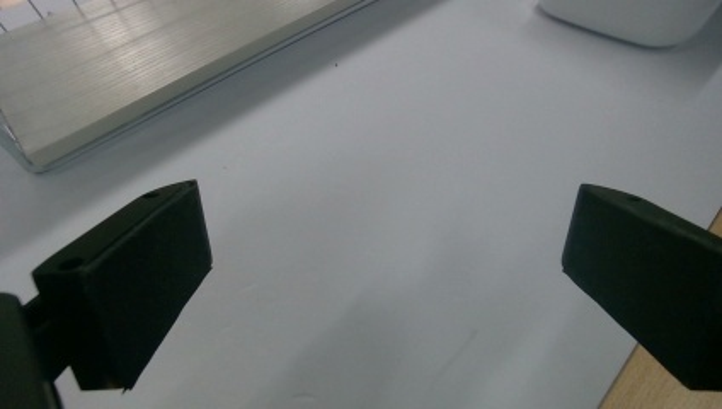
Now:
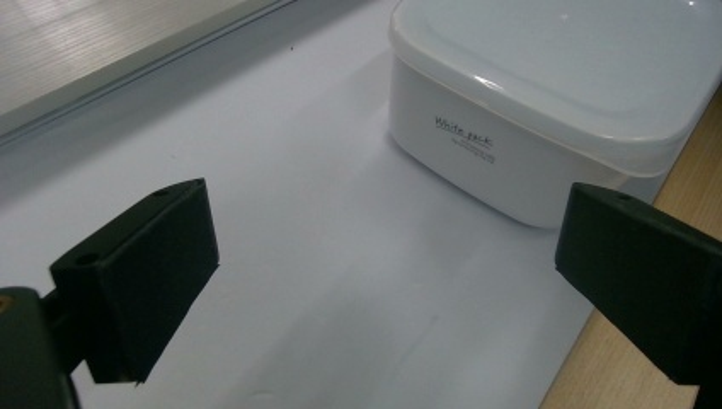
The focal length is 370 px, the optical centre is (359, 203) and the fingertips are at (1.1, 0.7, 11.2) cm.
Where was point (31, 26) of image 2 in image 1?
[106, 49]
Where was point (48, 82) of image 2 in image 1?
[119, 100]
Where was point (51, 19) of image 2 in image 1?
[123, 43]
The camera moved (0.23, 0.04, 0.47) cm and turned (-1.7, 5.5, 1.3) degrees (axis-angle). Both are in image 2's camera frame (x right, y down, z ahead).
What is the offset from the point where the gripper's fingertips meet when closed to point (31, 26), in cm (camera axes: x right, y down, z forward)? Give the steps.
Match in image 1: (106, 49)
Lens distortion: small, but the parallax is too slight for a reliable depth
Depth ≈ 22.4 cm
Right of the camera ≈ -20.0 cm
Down from the camera ≈ -10.8 cm
From the fingertips = (right, down, depth) − fingertips = (-20.0, -10.8, 22.4) − (1.1, 0.7, 11.2) = (-21.1, -11.5, 11.2) cm
Between the fingers? no
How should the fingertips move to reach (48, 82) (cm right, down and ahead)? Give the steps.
Match in image 1: (119, 100)
Lens distortion: small
Without the rotation = (119, 100) rotated by (1.7, -5.5, -1.3) degrees = (60, 86)
Disparity in x = 60 − 48 = 12 px
Pixels from centre = 60 − 359 = -299 px
Depth = (focal length × move right − pixels from centre × move ahead) / disparity = (370 × 0.23 − (-299) × 0.47) / 12 = (85.1 − (-140.53)) / 12 = 225.63 / 12 = 18.8 cm
Right of the camera ≈ -16.0 cm
Down from the camera ≈ -6.2 cm
From the fingertips = (right, down, depth) − fingertips = (-16.0, -6.2, 18.8) − (1.1, 0.7, 11.2) = (-17.1, -6.9, 7.6) cm
Between the fingers? no
